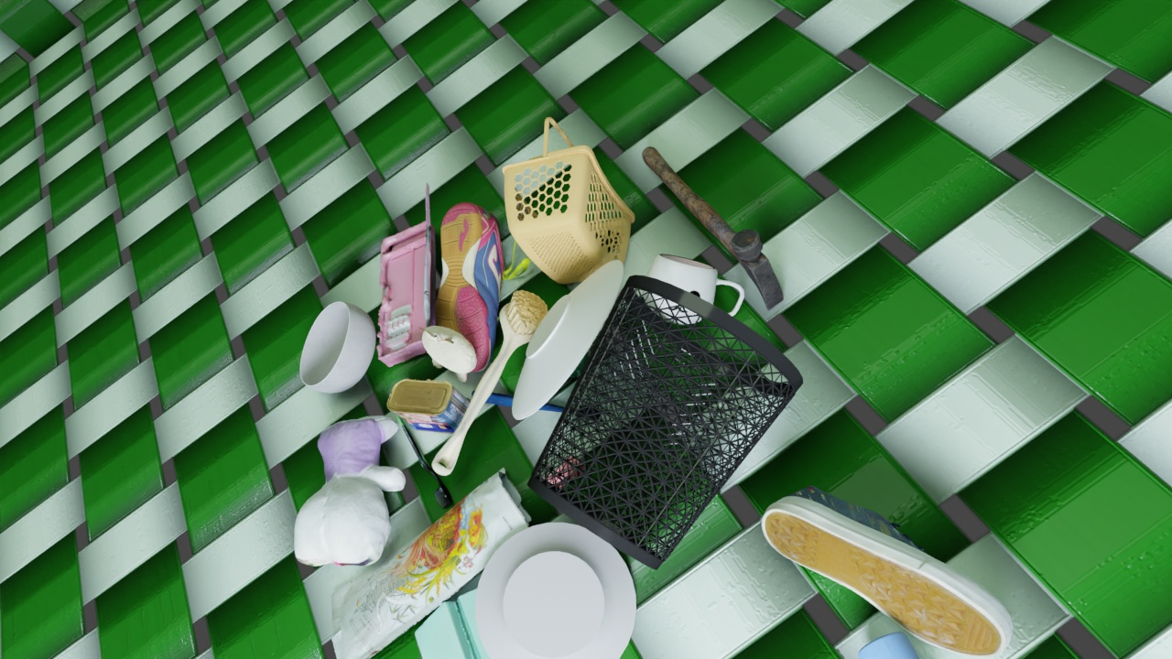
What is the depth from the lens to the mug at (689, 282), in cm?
103.2
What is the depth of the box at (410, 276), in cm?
122.9
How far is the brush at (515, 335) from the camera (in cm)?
108.0
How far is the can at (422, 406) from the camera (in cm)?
111.1
